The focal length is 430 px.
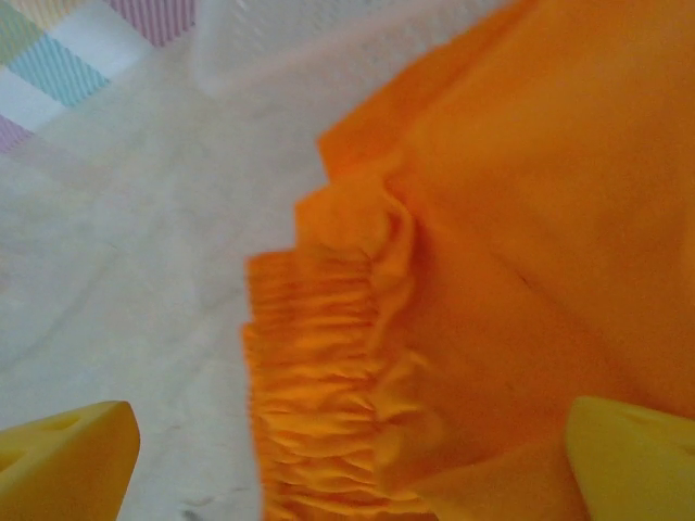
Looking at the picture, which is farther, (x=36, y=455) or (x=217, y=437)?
(x=217, y=437)

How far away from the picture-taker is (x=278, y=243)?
292 millimetres

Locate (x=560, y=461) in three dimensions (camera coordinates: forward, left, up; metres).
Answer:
(0.102, -0.053, -0.048)

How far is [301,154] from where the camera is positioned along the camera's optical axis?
310mm

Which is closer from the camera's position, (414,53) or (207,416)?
(414,53)

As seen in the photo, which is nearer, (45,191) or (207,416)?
(207,416)

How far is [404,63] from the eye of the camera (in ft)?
0.616

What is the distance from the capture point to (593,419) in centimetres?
8.3

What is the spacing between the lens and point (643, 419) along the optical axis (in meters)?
0.078

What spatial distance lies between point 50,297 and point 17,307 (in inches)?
2.40

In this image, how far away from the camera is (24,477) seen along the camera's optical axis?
0.064 m

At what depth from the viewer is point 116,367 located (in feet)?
1.093

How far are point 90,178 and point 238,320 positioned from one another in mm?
306

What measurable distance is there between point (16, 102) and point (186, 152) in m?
0.349

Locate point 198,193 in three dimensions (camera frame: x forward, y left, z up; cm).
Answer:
(35.7, 12.1, 5.7)

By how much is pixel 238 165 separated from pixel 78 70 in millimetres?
333

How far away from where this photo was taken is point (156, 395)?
0.983 feet
